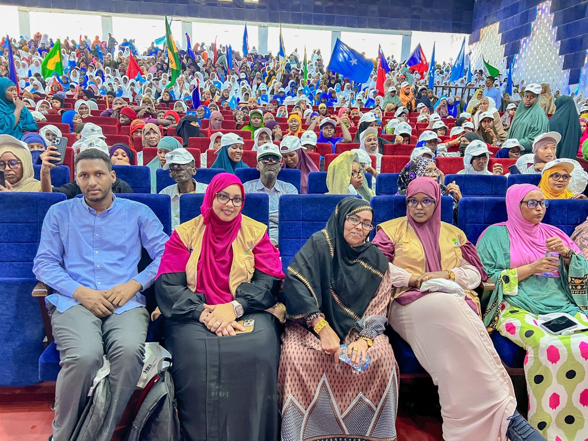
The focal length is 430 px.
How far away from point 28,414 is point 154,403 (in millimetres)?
737

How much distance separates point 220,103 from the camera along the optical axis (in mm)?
10859

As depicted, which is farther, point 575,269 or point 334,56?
point 334,56

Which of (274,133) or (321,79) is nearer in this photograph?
(274,133)

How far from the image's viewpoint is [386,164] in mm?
4117

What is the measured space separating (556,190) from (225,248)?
7.20 ft

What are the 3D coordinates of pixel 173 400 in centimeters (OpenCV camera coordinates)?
(-43, 64, 155)

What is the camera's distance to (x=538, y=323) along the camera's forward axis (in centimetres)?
184

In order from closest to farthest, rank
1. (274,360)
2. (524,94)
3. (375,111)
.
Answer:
(274,360), (524,94), (375,111)

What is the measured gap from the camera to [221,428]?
1548 mm

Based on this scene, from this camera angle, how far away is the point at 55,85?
10.0 meters

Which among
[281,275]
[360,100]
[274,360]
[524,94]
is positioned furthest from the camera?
[360,100]

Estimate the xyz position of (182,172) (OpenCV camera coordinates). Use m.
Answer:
(-0.75, -0.32, 2.88)

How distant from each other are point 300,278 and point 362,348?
36 centimetres

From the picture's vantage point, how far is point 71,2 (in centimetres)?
1753

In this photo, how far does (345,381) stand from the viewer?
166 cm

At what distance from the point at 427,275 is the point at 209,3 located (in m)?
19.0

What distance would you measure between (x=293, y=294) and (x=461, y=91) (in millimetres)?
13061

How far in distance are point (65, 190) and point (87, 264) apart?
2.35 feet

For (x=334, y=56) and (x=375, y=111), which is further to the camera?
(x=334, y=56)

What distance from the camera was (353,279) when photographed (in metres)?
1.83

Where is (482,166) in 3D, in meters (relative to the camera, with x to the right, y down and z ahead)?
(1.56, -0.45, 3.57)

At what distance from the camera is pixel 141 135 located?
16.6ft
